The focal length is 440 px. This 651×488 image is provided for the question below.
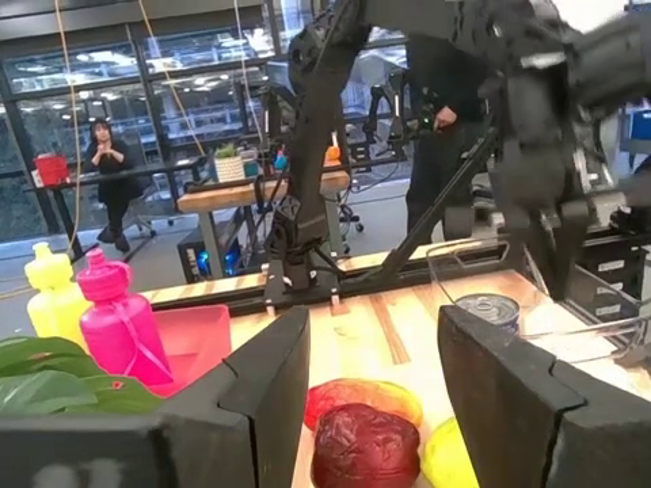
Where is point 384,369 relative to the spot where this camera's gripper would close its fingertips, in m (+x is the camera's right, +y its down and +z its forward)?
(0.058, 0.132, 0.421)

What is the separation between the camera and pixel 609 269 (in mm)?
744

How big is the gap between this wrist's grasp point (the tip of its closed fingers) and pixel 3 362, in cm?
23.0

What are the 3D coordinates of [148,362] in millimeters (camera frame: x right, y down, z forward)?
(-188, 127, 470)

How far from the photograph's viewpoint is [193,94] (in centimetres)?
407.2

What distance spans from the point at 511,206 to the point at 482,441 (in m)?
0.330

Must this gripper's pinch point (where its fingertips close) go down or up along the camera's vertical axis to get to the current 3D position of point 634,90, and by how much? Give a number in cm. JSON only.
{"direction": "up", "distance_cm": 13.8}

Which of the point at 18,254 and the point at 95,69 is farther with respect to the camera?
the point at 18,254

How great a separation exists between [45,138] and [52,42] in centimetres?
86.2

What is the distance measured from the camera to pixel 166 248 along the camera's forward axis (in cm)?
400.9

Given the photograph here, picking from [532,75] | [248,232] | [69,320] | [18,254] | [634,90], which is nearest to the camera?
[634,90]

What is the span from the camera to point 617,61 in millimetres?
326

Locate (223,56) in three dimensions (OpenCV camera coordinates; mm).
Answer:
(-921, -1693, 3991)

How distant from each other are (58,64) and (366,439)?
4.764m

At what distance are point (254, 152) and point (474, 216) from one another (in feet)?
6.368

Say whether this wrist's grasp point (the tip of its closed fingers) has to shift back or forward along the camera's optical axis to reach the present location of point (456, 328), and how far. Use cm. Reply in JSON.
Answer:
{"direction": "back", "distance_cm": 1.8}

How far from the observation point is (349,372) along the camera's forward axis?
1.756 feet

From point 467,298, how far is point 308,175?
0.926ft

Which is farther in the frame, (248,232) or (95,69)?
(95,69)

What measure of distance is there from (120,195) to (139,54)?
1.274m

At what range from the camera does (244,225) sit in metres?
2.992

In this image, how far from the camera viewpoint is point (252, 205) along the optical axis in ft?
6.501

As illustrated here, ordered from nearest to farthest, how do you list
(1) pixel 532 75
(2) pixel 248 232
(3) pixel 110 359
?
(1) pixel 532 75
(3) pixel 110 359
(2) pixel 248 232

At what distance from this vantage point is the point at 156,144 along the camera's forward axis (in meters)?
4.188

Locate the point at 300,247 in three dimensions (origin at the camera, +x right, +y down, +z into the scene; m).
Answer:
(-0.040, 0.006, 0.716)

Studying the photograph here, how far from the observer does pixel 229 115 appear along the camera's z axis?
4121 mm

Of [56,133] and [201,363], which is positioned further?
[56,133]
